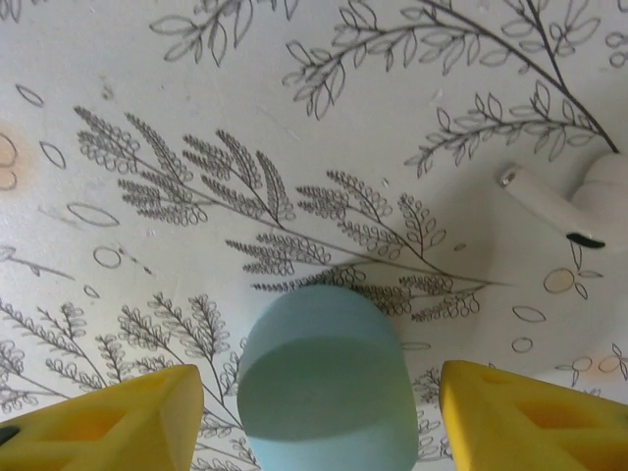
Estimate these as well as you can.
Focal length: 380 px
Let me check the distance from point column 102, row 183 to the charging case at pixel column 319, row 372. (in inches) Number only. 2.5
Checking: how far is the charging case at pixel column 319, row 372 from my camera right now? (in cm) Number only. 8.2
